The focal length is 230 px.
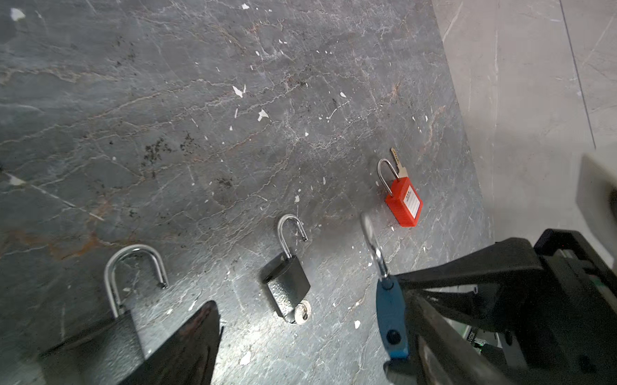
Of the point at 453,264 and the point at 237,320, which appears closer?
the point at 453,264

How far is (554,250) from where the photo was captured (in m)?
0.127

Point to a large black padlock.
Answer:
[90, 346]

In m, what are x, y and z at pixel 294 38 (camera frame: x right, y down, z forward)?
(-0.013, -0.143, 0.227)

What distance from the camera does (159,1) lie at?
157 mm

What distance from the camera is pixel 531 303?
0.415ft

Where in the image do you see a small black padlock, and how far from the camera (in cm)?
(287,278), 17.7 cm

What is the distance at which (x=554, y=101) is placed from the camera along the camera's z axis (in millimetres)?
434

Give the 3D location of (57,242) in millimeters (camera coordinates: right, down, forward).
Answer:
(-121, 22, 118)

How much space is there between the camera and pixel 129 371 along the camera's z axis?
0.121 m

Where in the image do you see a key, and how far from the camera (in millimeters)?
(301, 315), 187 millimeters

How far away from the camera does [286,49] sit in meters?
0.219

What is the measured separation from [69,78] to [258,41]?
13.1 cm

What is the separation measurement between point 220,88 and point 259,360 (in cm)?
18.7

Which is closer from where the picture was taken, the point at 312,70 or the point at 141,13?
the point at 141,13

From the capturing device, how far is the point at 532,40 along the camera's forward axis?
43.2 centimetres

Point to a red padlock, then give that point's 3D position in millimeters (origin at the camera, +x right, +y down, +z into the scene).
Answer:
[404, 202], at (114, 11, 274)

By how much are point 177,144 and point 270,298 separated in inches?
4.76

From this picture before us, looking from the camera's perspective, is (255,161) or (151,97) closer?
(151,97)

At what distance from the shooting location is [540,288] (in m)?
0.116

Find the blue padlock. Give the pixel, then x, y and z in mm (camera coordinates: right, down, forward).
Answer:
(390,318), at (42, 59, 120)

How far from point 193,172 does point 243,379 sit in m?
0.134
